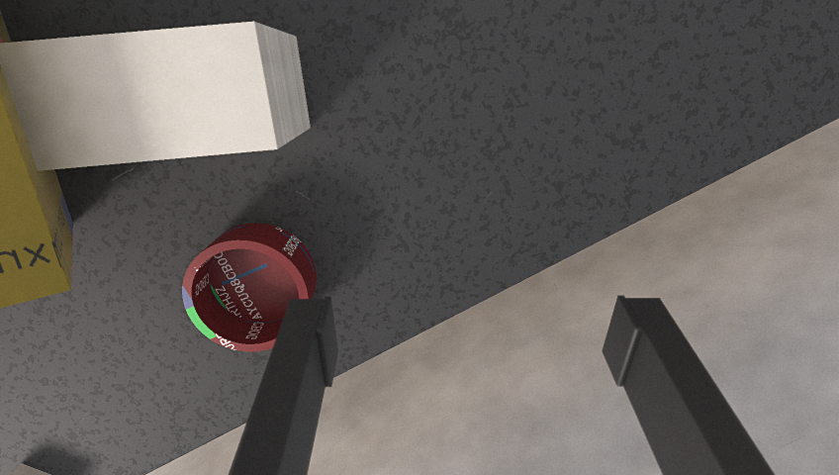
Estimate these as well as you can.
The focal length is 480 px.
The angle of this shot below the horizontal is 71°.
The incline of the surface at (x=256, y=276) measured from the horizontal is 0°.
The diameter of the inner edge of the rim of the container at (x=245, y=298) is 0.06 meters.
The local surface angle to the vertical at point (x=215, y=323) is 0°.
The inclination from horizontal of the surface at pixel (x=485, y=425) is 90°.
